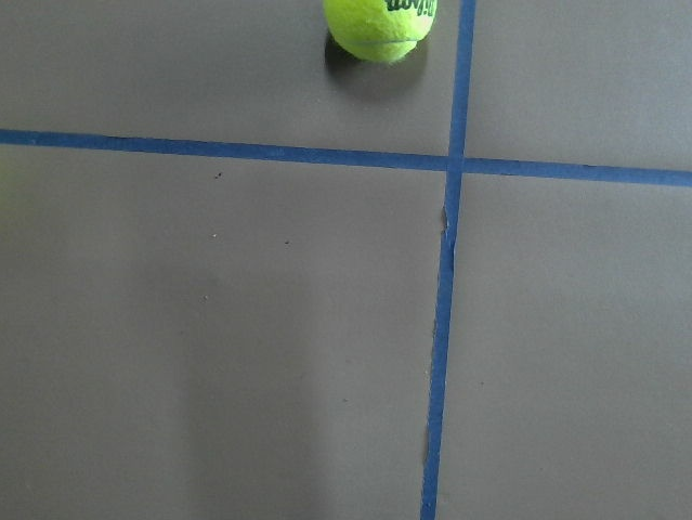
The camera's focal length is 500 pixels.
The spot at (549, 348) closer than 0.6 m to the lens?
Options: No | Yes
Yes
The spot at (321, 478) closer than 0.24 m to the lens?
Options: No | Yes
No
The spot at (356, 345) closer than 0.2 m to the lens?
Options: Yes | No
No
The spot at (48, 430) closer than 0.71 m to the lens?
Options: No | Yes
Yes
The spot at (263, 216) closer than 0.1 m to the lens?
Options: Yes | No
No
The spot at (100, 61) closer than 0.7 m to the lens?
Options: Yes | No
Yes
